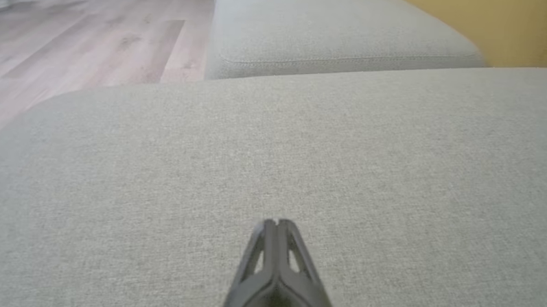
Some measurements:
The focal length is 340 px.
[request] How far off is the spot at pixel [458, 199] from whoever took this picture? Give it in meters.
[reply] about 0.239m
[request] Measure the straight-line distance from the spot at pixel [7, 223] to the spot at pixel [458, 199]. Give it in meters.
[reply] about 0.329m
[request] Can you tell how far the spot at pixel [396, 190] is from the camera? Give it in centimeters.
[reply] about 24.7cm
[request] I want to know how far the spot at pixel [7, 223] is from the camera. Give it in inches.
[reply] about 9.3in
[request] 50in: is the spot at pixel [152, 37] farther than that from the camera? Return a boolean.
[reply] true
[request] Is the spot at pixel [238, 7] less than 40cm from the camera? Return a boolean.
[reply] false
